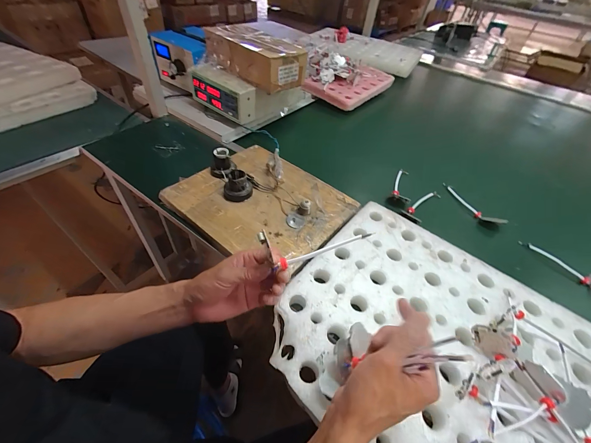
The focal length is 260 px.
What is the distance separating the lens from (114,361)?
0.55 m

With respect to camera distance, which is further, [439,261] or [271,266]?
[439,261]

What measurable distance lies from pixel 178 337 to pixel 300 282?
40.5cm

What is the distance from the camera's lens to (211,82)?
0.70 meters

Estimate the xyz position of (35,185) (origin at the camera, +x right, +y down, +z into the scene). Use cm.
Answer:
(-128.7, -18.1, 131.0)

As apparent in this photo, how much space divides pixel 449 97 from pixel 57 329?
1.93 m

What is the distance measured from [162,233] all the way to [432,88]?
1.71 m

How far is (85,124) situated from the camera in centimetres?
75.7

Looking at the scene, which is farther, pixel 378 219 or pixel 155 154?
pixel 155 154

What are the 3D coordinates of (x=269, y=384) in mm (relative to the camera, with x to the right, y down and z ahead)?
(-90, 565, 915)

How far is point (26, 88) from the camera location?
720 mm

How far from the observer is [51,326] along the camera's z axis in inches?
13.51

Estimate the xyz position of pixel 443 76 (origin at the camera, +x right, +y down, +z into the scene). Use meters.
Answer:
(0.834, -0.818, 1.490)

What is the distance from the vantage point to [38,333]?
1.105 feet

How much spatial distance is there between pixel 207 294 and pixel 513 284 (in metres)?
0.48

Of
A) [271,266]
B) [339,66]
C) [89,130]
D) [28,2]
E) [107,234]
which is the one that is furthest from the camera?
[28,2]

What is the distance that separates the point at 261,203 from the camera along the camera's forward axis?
556 millimetres

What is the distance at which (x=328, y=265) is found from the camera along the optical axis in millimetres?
443

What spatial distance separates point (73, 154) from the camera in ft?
2.16

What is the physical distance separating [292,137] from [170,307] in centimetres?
71.2

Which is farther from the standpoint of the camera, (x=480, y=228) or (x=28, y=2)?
(x=28, y=2)

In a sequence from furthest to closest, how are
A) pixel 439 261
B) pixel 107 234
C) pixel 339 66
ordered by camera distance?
pixel 107 234 > pixel 339 66 > pixel 439 261

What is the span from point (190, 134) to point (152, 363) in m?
0.58
